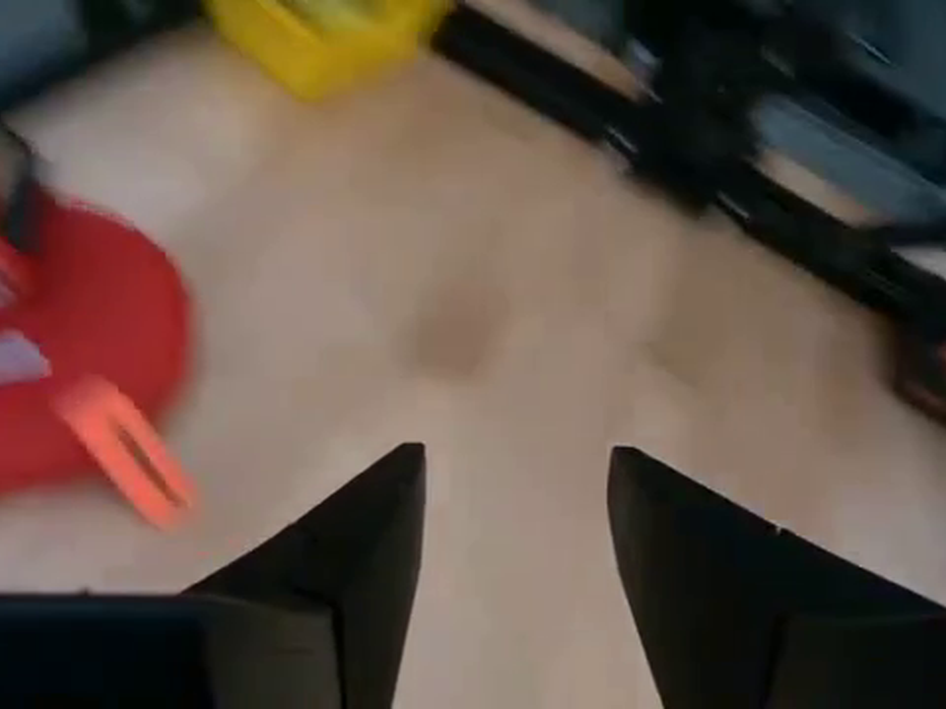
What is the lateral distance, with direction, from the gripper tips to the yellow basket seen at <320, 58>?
Probably 10.1 cm left.

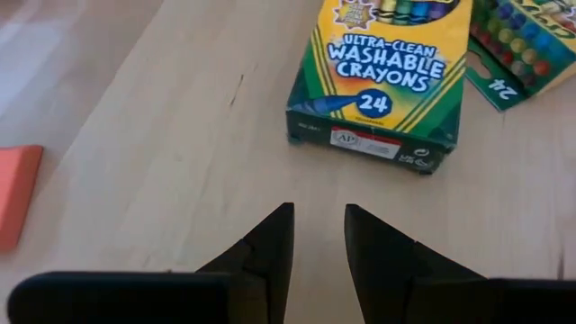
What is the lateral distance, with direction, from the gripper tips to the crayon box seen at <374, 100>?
Probably 2.6 cm right.

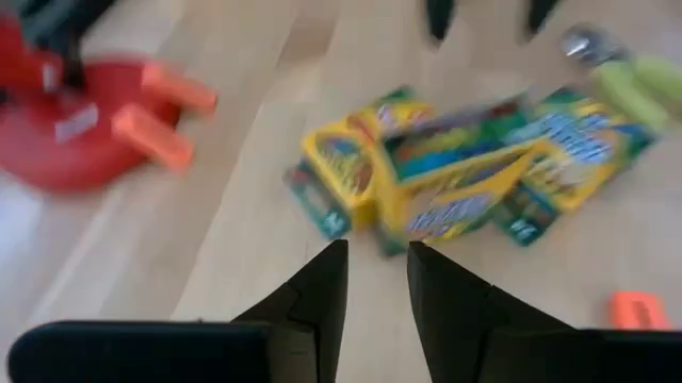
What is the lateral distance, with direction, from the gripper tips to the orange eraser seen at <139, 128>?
Probably 16.8 cm left.

